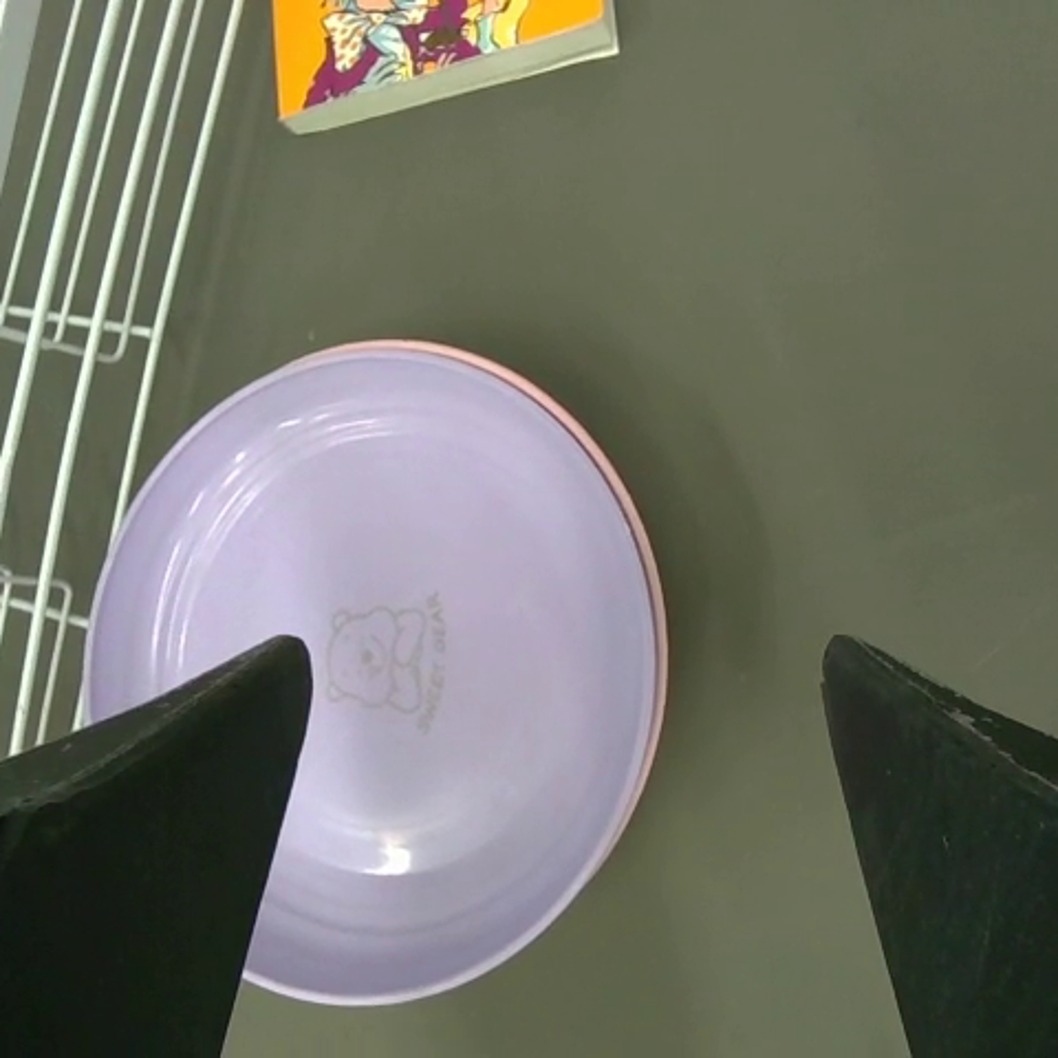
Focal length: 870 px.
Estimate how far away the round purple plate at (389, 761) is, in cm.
27.1
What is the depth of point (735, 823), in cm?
27.3
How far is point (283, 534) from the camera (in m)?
0.300
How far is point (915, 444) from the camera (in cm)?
26.8
